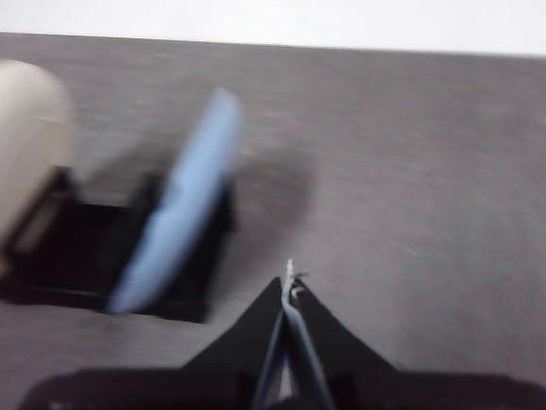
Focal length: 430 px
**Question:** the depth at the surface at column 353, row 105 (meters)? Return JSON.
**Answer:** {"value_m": 0.594}

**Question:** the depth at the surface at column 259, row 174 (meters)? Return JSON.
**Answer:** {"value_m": 0.510}

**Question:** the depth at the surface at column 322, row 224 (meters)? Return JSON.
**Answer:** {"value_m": 0.452}

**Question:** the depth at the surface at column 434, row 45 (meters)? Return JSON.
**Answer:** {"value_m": 0.672}

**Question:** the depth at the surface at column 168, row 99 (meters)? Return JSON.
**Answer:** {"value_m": 0.627}

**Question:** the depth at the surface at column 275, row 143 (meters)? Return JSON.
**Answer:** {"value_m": 0.546}

